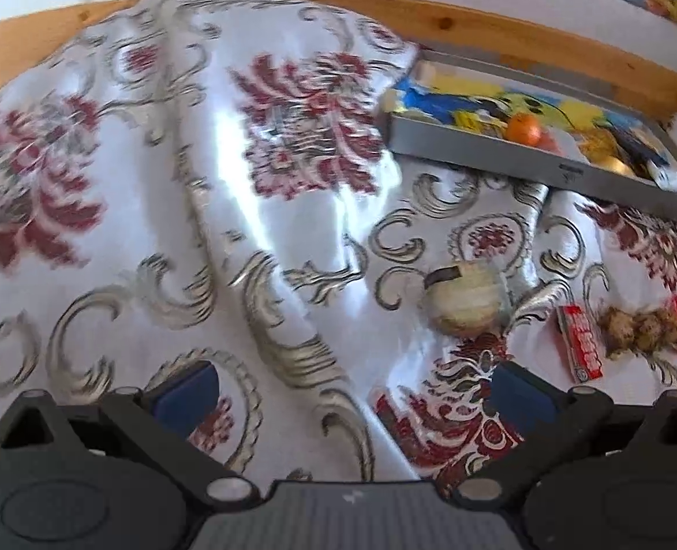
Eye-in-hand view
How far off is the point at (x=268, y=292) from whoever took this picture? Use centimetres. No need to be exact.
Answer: About 22cm.
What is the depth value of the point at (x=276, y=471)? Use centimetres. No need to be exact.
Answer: Around 19cm.
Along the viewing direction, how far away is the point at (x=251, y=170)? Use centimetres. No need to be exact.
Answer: About 30cm.
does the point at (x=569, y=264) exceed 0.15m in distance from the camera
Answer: yes
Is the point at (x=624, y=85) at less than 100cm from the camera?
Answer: yes
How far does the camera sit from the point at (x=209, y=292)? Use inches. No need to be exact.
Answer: About 10in.
